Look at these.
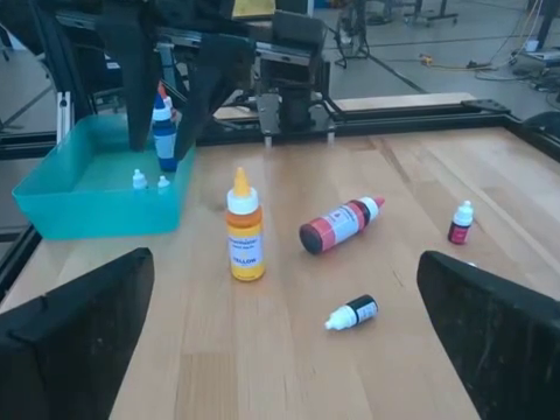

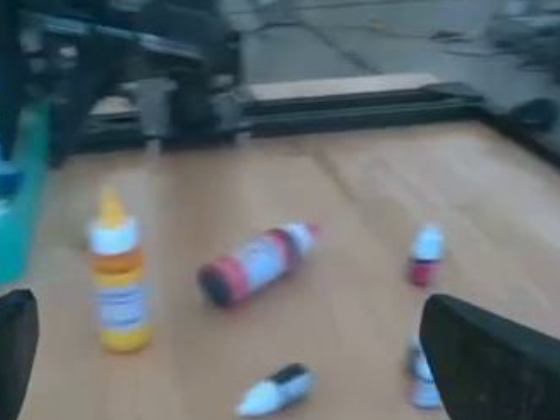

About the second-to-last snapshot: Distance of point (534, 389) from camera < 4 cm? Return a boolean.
false
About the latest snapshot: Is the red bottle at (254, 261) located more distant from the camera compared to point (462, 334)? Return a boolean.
true
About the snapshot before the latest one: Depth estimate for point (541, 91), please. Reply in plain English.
The depth is 336.8 cm.
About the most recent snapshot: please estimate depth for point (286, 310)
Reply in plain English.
Its depth is about 41.5 cm.
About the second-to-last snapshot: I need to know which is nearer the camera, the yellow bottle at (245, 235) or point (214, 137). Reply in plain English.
Pretty sure it's the yellow bottle at (245, 235).
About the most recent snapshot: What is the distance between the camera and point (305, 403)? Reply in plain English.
Close to 34.2 cm.
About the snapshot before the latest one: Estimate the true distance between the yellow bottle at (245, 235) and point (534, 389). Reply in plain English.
They're about 28.6 cm apart.
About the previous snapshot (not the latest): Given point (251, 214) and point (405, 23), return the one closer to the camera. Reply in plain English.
That's point (251, 214).
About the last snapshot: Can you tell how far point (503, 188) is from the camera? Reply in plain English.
It's 60.6 cm away.
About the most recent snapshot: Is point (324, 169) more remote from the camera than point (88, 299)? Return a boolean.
true
